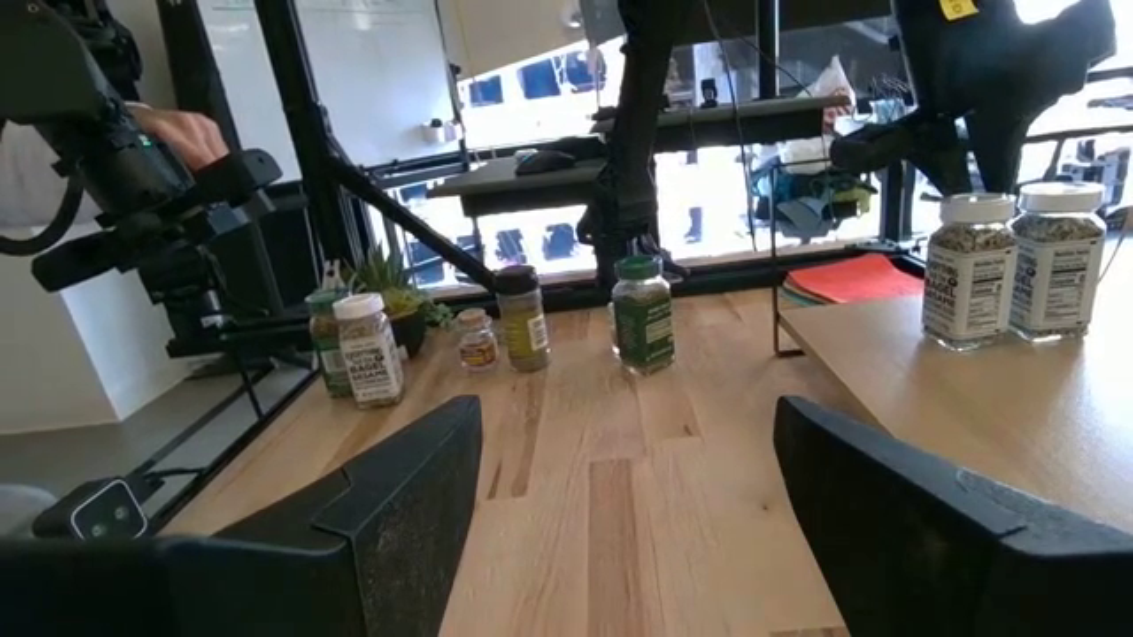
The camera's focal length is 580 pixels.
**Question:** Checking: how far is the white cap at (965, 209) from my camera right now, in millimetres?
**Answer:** Approximately 389 mm.

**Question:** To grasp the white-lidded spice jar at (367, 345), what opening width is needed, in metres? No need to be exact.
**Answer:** About 0.05 m, judging by the image.

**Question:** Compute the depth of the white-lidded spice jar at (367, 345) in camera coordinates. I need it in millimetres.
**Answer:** The white-lidded spice jar at (367, 345) sits about 548 mm away.

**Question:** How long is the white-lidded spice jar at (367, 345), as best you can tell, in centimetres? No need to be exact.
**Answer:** It's about 11 cm long.

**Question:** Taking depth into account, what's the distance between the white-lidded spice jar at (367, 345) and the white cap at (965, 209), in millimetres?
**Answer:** About 502 mm, straight-line.

